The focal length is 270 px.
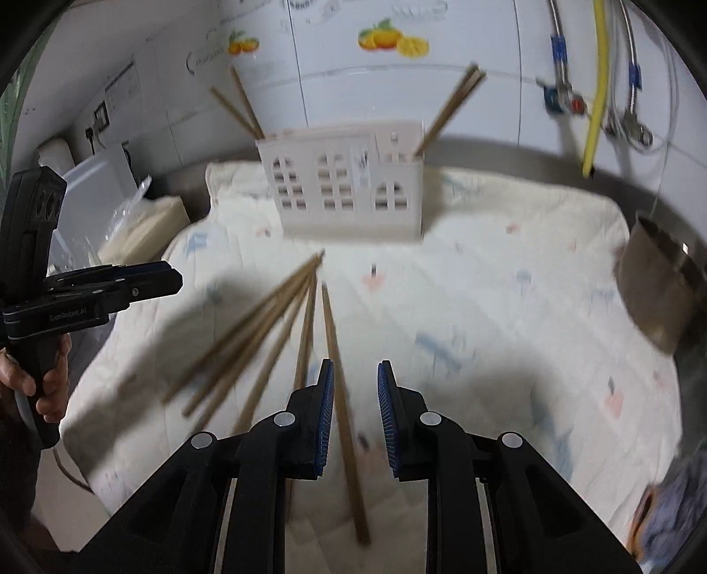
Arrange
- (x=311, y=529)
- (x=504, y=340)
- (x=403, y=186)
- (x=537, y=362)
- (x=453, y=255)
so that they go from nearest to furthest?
(x=311, y=529) → (x=537, y=362) → (x=504, y=340) → (x=403, y=186) → (x=453, y=255)

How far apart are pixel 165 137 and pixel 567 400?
2.580 ft

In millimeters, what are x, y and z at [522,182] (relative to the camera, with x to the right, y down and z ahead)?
(246, -171, 312)

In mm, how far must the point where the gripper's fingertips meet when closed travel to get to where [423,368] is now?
90

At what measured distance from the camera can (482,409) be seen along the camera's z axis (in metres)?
0.168

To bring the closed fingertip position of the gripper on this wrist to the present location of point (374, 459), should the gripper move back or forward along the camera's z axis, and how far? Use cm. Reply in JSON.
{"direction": "forward", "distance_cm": 2.6}

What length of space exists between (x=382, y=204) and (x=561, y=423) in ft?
0.913

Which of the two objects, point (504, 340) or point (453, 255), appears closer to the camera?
point (504, 340)

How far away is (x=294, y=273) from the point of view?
30.2 cm

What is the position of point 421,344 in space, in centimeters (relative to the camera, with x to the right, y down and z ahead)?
(5.6, 3.7, 21.7)

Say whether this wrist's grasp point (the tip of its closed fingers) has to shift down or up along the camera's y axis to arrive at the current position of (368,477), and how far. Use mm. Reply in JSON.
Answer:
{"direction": "down", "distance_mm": 76}

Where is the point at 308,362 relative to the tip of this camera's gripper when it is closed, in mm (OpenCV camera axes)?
(-38, 15, 87)

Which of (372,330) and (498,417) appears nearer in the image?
(498,417)

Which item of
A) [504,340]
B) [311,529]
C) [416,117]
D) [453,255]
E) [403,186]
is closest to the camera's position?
[311,529]

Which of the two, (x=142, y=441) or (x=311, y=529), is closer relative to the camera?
(x=311, y=529)

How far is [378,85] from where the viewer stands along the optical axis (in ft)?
0.985

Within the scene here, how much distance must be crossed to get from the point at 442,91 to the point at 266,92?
0.279 metres

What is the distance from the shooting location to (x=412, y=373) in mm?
199

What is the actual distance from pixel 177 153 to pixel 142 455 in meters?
0.585

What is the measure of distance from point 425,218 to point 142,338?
1.328 feet

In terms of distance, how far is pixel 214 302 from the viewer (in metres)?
0.287

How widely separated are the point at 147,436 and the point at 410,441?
0.782 feet

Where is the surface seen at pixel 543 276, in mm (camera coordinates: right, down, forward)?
(220, -28, 257)

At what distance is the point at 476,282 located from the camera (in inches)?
10.32

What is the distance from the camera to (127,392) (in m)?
0.199

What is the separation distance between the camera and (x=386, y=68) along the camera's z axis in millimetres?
278

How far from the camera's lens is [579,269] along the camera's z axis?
0.258 meters
